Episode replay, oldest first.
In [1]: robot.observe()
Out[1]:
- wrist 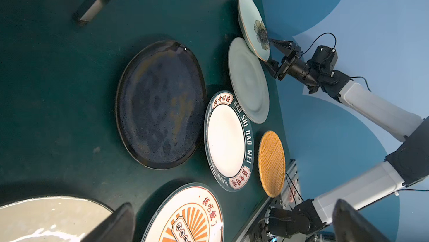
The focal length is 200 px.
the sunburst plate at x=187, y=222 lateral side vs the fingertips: left
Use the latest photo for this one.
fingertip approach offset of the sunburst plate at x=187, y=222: 0.14 m
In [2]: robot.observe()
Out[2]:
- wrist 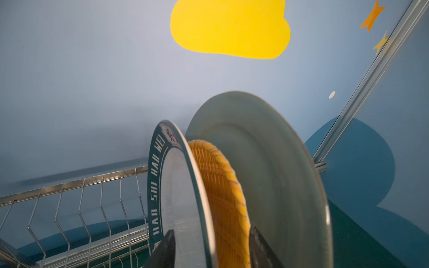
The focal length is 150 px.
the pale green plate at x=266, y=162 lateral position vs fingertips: right: 0.05 m
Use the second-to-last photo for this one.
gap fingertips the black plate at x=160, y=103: 0.24 m
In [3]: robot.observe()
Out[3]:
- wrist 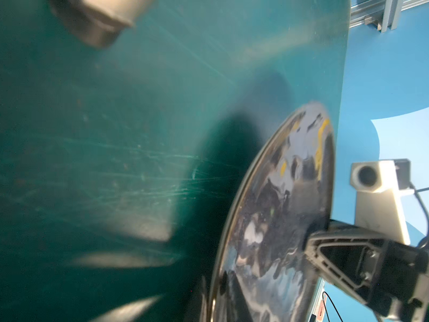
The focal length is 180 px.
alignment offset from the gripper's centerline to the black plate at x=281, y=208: right: 0.05 m and up: 0.01 m
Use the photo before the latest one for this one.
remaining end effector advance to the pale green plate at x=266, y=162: 0.04 m
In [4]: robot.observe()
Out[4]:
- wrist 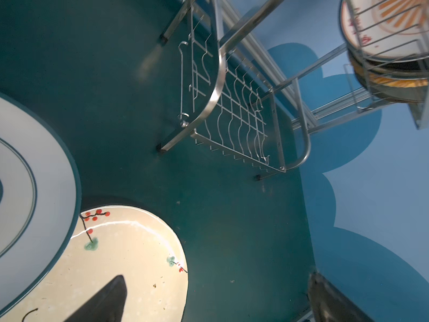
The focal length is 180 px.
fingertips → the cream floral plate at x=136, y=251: 0.18 m
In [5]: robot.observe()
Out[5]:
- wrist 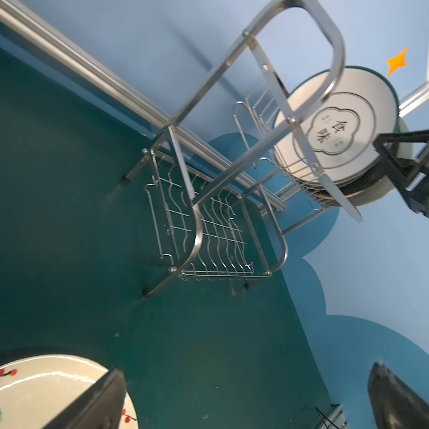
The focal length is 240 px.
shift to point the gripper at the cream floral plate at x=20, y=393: left: 0.21 m and down: 0.14 m
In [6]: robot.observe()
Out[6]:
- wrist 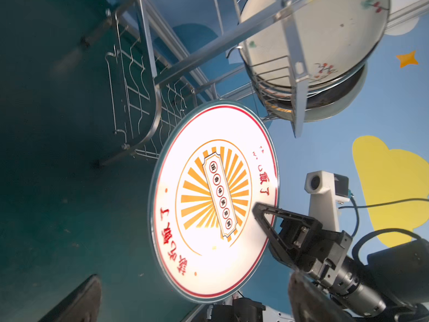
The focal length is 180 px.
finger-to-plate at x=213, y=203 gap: 0.11 m
